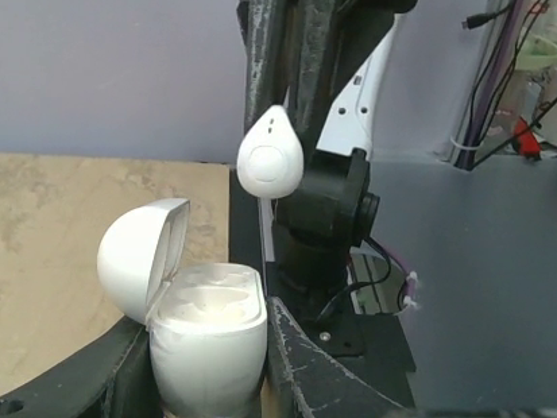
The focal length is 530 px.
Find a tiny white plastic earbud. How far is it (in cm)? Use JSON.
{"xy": [269, 154], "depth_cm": 12.2}
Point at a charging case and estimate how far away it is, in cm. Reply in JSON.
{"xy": [202, 313], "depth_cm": 10.8}
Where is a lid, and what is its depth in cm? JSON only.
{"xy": [140, 250], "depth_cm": 10.9}
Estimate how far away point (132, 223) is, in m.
0.115
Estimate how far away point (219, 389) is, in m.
0.102
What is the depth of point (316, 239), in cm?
46.1
